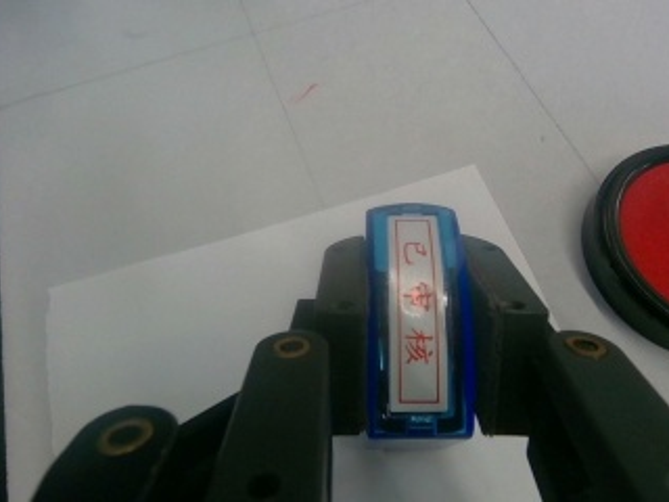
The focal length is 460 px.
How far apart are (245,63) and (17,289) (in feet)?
0.380

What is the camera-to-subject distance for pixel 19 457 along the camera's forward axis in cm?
13.3

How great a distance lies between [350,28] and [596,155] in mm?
112

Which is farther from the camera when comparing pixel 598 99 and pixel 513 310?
pixel 598 99

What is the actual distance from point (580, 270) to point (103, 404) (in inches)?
5.87

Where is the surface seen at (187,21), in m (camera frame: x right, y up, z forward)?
(-0.063, 0.099, 0.201)

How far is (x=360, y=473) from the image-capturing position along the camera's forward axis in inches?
4.76

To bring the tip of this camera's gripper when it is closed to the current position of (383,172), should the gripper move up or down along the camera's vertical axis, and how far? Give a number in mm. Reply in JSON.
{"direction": "up", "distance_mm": 34}

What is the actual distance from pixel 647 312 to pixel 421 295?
0.263 ft

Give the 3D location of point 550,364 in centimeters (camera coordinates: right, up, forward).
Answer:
(3.1, -1.6, 6.3)

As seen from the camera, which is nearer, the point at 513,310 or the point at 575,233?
the point at 513,310

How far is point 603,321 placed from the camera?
13.1 cm

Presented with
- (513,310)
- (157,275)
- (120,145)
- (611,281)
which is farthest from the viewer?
(120,145)

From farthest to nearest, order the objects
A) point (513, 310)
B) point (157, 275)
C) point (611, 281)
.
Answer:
point (157, 275)
point (611, 281)
point (513, 310)

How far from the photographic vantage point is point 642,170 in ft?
0.449

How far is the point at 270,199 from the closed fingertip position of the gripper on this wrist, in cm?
6.7

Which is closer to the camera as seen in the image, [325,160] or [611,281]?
[611,281]

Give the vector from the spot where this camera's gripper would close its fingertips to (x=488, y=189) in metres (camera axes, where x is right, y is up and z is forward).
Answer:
(0.036, 0.028, 0.042)

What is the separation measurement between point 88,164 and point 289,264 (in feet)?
0.288

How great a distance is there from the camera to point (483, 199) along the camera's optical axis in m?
0.152

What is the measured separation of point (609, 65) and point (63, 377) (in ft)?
0.726

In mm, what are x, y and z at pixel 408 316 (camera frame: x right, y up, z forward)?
(14, -12, 83)

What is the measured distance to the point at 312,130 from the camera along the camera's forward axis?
0.171 metres

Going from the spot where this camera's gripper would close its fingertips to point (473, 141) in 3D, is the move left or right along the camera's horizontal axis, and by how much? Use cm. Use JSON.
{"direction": "right", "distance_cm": 3.3}

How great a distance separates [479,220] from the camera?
14.8 centimetres

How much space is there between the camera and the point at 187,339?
0.464 feet

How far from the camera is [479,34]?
0.184m
